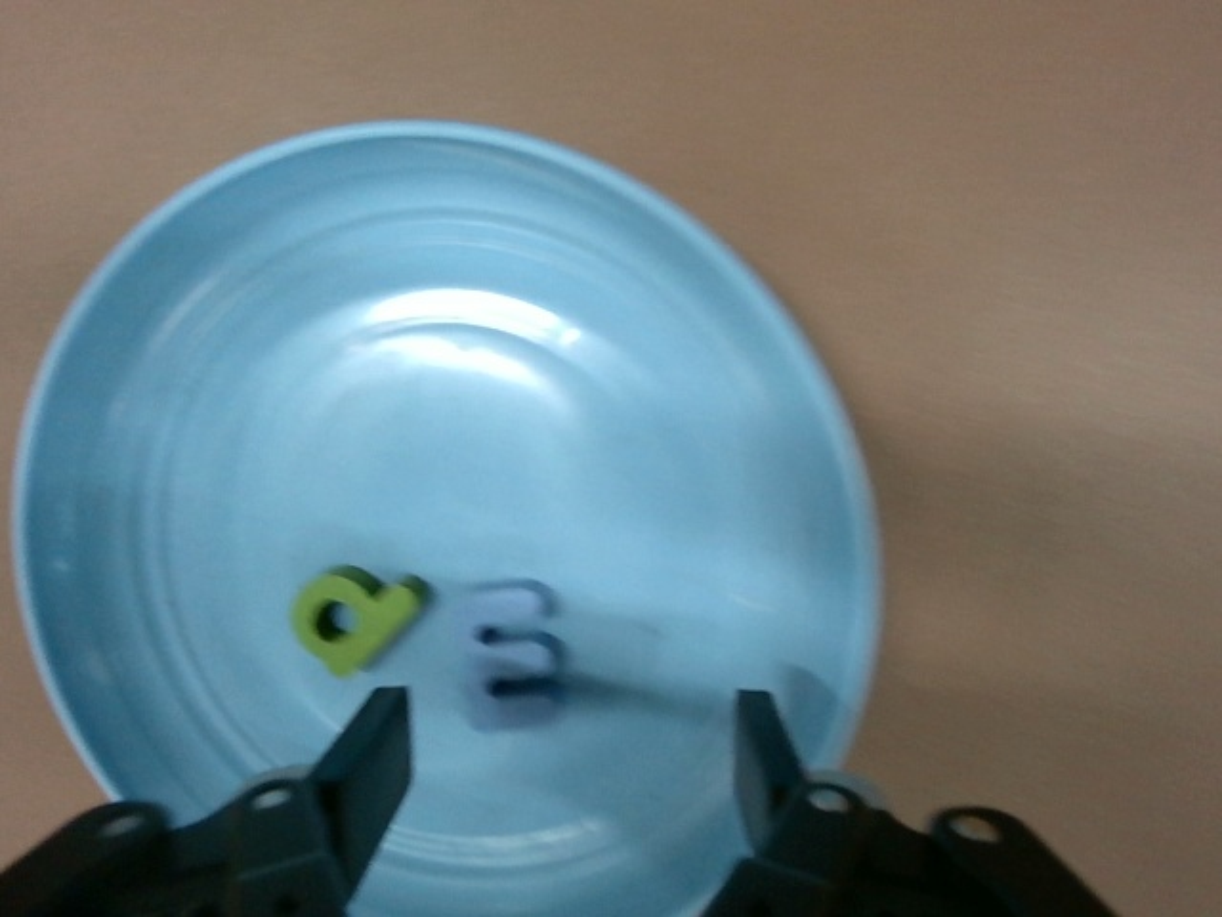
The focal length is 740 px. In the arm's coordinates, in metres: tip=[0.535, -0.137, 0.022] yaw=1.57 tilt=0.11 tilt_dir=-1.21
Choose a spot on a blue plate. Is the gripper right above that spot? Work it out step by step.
Blue plate: pixel (480, 344)
Where the gripper would land: (586, 698)
Error right in the image ≈ -0.023 m
Error up in the image ≈ 0.090 m
Image right, in the arm's axes = (cos(yaw), sin(yaw)) = (cos(1.57), sin(1.57)) = (0.001, 1.000)
Image up, in the arm's axes = (-sin(yaw), cos(yaw)) = (-1.000, 0.001)
Move = error right × image right + error up × image up = -0.023 × (0.001, 1.000) + 0.090 × (-1.000, 0.001) = (-0.090, -0.023) m
Goal = tip + move = (0.535, -0.137) + (-0.090, -0.023) = (0.445, -0.160) m
Distance to move = √((-0.090)² + (-0.023)²) = 0.093 m
Lined up (within 0.02 m)? 0.093 ≥ 0.02, so no
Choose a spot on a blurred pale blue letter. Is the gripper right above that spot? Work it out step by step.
Blurred pale blue letter: pixel (514, 660)
Where the gripper would land: (586, 698)
Error right in the image ≈ -0.016 m
Error up in the image ≈ 0.014 m
Image right, in the arm's axes = (cos(yaw), sin(yaw)) = (cos(1.57), sin(1.57)) = (0.001, 1.000)
Image up, in the arm's axes = (-sin(yaw), cos(yaw)) = (-1.000, 0.001)
Move = error right × image right + error up × image up = -0.016 × (0.001, 1.000) + 0.014 × (-1.000, 0.001) = (-0.014, -0.016) m
Goal = tip + move = (0.535, -0.137) + (-0.014, -0.016) = (0.521, -0.153) m
Distance to move = √((-0.014)² + (-0.016)²) = 0.021 m
Lined up (within 0.02 m)? 0.021 ≥ 0.02, so no
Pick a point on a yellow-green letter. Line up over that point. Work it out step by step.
Yellow-green letter: pixel (354, 618)
Where the gripper would land: (586, 698)
Error right in the image ≈ -0.059 m
Error up in the image ≈ 0.022 m
Image right, in the arm's axes = (cos(yaw), sin(yaw)) = (cos(1.57), sin(1.57)) = (0.001, 1.000)
Image up, in the arm's axes = (-sin(yaw), cos(yaw)) = (-1.000, 0.001)
Move = error right × image right + error up × image up = -0.059 × (0.001, 1.000) + 0.022 × (-1.000, 0.001) = (-0.022, -0.059) m
Goal = tip + move = (0.535, -0.137) + (-0.022, -0.059) = (0.513, -0.196) m
Distance to move = √((-0.022)² + (-0.059)²) = 0.063 m
Already lined up (within 0.02 m)? 0.063 ≥ 0.02, so no
